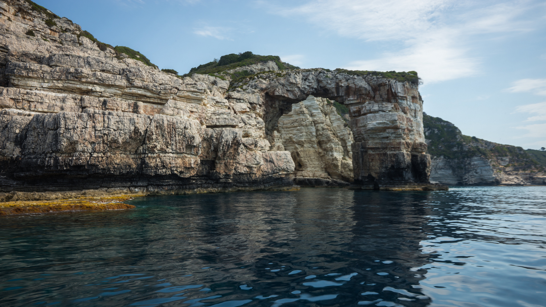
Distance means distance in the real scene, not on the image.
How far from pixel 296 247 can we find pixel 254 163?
30764 millimetres

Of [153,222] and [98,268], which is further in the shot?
[153,222]

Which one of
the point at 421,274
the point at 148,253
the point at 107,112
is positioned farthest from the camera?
the point at 107,112

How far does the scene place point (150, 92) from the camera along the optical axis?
3409cm

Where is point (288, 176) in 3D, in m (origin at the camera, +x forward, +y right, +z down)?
(43.41, 2.37, 3.62)

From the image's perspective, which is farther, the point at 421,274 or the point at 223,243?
the point at 223,243

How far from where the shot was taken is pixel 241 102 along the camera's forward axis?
44.2 meters

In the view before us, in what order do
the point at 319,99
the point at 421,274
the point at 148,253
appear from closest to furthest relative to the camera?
1. the point at 421,274
2. the point at 148,253
3. the point at 319,99

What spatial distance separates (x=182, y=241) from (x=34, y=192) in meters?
24.8

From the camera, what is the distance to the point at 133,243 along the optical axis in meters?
9.15

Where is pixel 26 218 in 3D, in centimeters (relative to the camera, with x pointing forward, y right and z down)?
(1502, -1320, 347)

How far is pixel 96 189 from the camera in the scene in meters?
29.1

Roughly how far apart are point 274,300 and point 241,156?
1322 inches

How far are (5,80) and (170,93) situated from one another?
639 inches

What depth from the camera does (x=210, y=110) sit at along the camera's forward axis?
38.5 m

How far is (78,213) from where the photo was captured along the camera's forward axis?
16.9 m

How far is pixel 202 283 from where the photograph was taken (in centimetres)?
562

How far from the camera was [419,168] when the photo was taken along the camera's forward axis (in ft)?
145

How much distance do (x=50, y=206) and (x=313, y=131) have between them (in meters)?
50.5

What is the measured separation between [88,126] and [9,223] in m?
15.9

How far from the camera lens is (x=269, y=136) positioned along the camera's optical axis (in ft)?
179

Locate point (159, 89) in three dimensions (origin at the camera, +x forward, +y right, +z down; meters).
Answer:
(34.47, -13.93, -7.81)

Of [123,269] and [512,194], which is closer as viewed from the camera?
[123,269]
